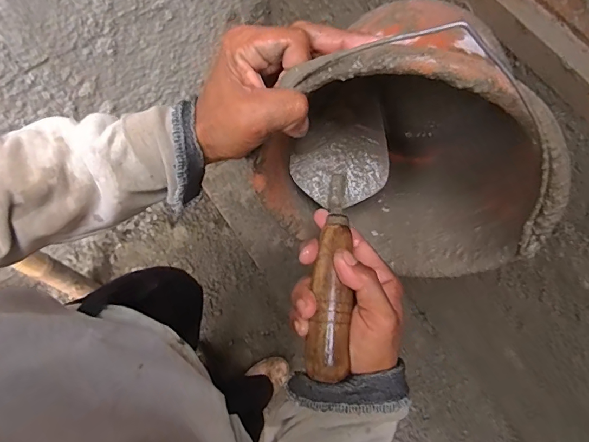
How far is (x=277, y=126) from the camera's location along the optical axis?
275mm

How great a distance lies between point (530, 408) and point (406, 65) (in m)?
1.296

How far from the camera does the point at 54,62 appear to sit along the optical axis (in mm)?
817

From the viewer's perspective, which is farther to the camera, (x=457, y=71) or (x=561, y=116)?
(x=561, y=116)

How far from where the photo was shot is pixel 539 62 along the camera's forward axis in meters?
0.530

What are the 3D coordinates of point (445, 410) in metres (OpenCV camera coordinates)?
(0.458, 0.578, 1.370)

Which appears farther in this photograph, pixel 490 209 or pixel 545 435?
pixel 545 435

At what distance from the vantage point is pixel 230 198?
1.548 meters

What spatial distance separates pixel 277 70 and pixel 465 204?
0.223 m

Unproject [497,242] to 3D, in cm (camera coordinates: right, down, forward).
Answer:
(16.8, 1.7, 36.8)

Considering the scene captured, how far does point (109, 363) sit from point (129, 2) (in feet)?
2.450

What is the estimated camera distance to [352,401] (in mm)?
330

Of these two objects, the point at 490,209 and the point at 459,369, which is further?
the point at 459,369

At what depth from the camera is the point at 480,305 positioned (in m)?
1.327

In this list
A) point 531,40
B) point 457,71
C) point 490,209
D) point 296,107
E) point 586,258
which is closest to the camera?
point 457,71

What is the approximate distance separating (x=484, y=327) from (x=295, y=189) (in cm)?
111.2

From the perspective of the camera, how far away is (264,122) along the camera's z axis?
0.271 meters

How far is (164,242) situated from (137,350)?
1.114 m

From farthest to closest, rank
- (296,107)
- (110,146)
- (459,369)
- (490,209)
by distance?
(459,369), (490,209), (110,146), (296,107)

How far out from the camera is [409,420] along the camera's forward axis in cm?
139.9

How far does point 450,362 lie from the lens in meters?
1.382

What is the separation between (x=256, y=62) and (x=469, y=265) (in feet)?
0.841

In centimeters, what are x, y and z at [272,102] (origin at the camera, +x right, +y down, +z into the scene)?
(-1.4, -7.7, 27.5)
